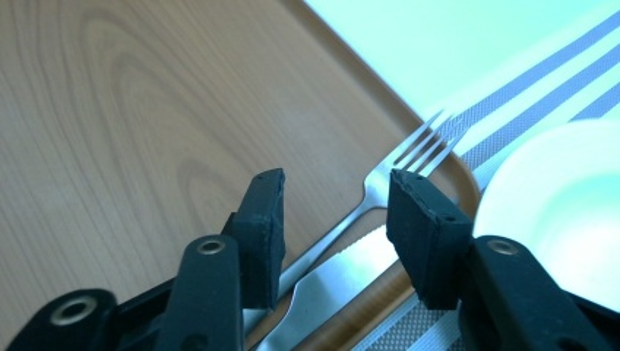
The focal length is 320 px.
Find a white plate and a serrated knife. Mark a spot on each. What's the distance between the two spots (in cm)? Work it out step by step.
White plate: at (550, 204), depth ~ 15.4 cm
Serrated knife: at (334, 282), depth ~ 14.6 cm
Offset in the image plane ~ 11.2 cm
Depth offset = 15.4 - 14.6 = 0.8 cm
Total distance = sqrt(offset in the image plane**2 + depth offset**2) = sqrt(11.2**2 + 0.8**2) = 11.2 cm
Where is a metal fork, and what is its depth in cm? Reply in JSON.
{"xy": [401, 160], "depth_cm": 18.0}
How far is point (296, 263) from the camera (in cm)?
14.9
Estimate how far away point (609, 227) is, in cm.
17.2
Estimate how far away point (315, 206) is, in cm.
16.5
